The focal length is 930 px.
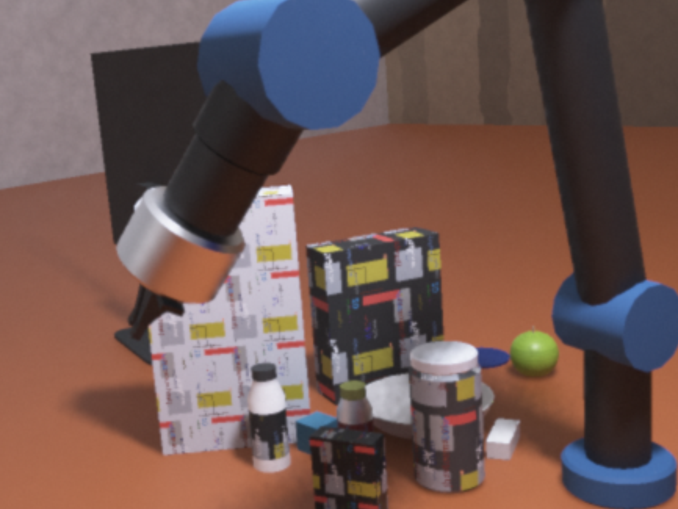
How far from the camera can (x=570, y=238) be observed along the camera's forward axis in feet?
3.077

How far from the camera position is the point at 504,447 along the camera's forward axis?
1087mm

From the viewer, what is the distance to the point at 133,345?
5.176 ft

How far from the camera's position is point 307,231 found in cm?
249.4

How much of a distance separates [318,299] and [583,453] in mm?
419

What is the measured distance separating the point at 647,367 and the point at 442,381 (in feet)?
0.670

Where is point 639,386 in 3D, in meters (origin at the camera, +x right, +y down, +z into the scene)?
(0.305, 0.134, 0.959)

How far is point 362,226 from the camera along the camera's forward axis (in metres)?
2.505

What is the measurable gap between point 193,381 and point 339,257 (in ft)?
0.846

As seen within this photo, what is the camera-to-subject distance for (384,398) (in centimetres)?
124.3

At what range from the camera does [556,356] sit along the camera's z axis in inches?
52.16

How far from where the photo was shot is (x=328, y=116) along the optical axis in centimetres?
59.5

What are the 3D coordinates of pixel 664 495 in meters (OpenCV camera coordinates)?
(0.332, 0.246, 0.968)

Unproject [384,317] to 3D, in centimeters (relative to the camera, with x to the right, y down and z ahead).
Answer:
(6.3, 8.7, 129.4)

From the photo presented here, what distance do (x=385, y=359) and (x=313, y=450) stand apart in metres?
0.346

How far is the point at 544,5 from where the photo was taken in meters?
0.848
